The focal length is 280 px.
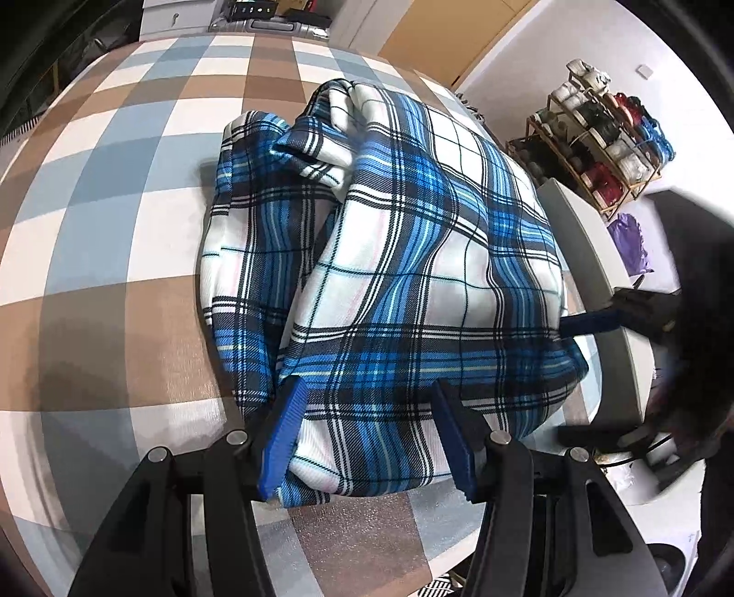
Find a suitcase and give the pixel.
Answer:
(271, 25)

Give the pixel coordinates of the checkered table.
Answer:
(114, 220)

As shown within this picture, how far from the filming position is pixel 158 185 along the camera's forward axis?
0.408 feet

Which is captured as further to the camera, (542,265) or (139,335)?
(542,265)

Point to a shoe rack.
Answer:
[602, 153]

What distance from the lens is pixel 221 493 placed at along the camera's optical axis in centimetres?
5.2

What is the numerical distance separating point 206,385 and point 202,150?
0.15 metres

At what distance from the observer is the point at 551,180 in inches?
11.40

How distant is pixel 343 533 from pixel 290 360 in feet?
0.30

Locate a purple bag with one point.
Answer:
(629, 243)

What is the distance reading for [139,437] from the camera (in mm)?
86

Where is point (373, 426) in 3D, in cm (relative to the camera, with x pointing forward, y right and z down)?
(11.3, 0.3, 4.7)

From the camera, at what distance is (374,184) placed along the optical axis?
10.7 cm

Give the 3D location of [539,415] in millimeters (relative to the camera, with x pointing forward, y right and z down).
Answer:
(130, 97, 56)

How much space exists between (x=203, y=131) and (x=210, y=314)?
0.15 m

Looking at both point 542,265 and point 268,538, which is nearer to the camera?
point 268,538

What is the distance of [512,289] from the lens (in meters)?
0.14

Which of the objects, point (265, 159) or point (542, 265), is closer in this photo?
point (265, 159)

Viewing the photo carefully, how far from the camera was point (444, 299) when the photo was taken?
0.428ft

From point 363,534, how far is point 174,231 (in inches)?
7.37

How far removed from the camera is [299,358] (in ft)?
0.36
